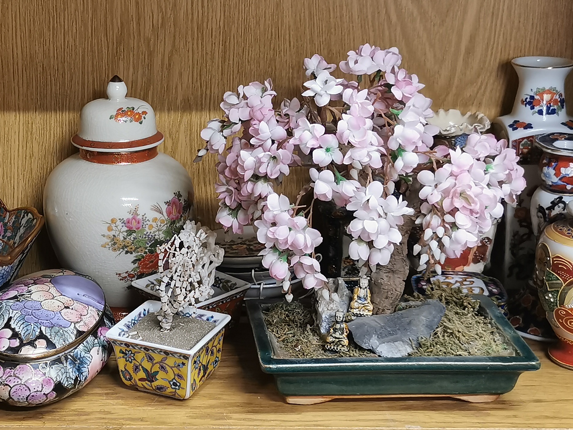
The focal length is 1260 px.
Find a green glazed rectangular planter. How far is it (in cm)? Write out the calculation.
Pixel: (391, 369)
Edge pixels: (260, 365), (539, 367)
Apparent size = √((539 - 260)² + (367 - 365)²) = 279 px
True size ≈ 22.9 cm
Depth = focal length · true size / apparent size = 1260 · 22.9 / 279 = 103.4 cm
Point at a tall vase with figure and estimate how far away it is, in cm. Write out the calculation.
Pixel: (520, 215)
Edge pixels: (520, 333), (542, 58)
Apparent size = √((542 - 520)² + (333 - 58)²) = 276 px
True size ≈ 25.7 cm
Depth = focal length · true size / apparent size = 1260 · 25.7 / 276 = 117.3 cm
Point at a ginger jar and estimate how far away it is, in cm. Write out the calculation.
Pixel: (116, 197)
Edge pixels: (114, 312), (123, 83)
Apparent size = √((123 - 114)² + (312 - 83)²) = 229 px
True size ≈ 21.1 cm
Depth = focal length · true size / apparent size = 1260 · 21.1 / 229 = 116.1 cm
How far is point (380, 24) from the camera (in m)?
1.206
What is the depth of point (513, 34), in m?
1.200
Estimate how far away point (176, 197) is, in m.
1.162
